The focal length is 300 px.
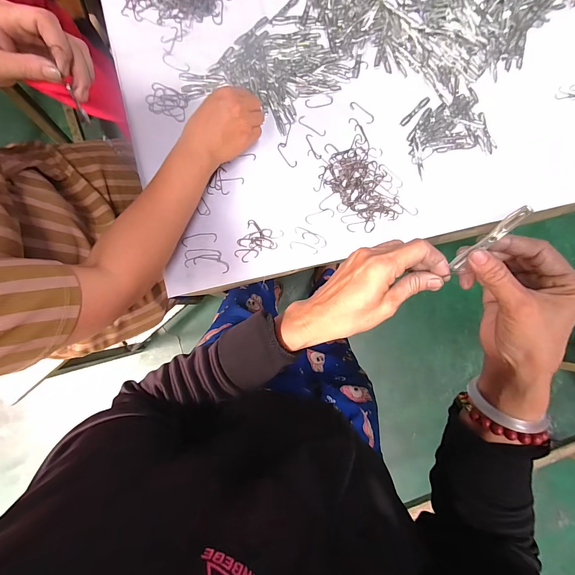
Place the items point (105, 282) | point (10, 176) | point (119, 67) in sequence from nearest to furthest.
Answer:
1. point (105, 282)
2. point (10, 176)
3. point (119, 67)

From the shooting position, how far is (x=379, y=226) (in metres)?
0.446

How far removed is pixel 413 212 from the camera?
0.454 metres

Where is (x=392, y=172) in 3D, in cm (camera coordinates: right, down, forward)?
(16.3, -17.9, 45.8)

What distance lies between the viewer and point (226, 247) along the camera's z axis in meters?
0.428

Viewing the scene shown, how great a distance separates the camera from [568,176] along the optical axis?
1.567 ft

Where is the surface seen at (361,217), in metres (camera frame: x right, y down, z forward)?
(0.113, -0.107, 0.447)

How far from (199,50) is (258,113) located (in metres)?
0.168

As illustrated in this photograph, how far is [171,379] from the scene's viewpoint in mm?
289

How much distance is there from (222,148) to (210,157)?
2.0 cm

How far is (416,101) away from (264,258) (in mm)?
352

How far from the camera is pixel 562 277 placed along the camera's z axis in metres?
0.223

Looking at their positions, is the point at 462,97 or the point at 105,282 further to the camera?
the point at 462,97

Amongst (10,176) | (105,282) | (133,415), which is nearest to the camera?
(133,415)

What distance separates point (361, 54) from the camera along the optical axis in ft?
1.520

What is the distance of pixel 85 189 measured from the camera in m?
0.494

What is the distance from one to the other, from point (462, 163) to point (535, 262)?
31.0 cm

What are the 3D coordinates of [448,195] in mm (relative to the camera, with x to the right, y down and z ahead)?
(252, -143, 460)

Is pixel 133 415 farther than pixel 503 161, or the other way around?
pixel 503 161

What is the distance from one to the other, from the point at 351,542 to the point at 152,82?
0.595m

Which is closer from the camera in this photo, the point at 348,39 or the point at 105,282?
the point at 105,282

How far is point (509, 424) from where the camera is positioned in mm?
259

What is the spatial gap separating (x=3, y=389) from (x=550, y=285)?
4.120ft
